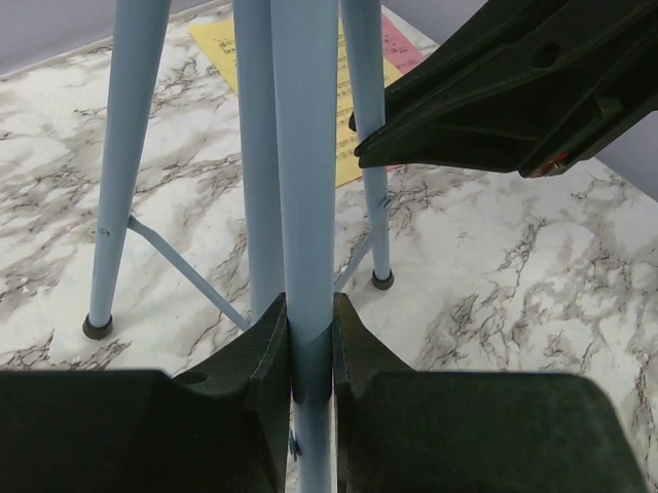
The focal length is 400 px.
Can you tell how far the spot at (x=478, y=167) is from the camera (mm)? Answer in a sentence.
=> The estimated depth of the spot at (x=478, y=167) from the camera is 196 millimeters.
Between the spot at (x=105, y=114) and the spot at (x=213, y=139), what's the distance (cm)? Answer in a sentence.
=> The direct distance between the spot at (x=105, y=114) and the spot at (x=213, y=139) works out to 11.5 centimeters.
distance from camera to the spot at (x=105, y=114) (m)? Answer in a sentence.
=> The depth of the spot at (x=105, y=114) is 0.419 meters.
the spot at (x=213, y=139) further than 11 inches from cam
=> Yep
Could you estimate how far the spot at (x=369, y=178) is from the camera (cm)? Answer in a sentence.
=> From the lens, the spot at (x=369, y=178) is about 21.0 centimeters away.
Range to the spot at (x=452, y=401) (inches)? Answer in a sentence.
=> Looking through the camera, the spot at (x=452, y=401) is about 1.3 inches away.
